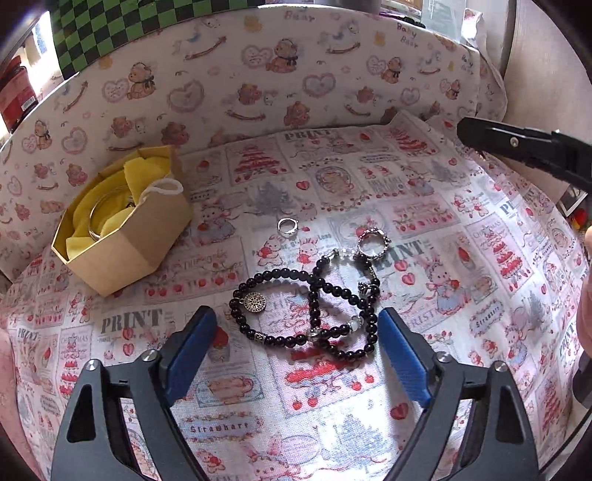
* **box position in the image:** (x=118, y=237)
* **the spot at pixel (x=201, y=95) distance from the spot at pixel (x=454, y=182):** 26.3 cm
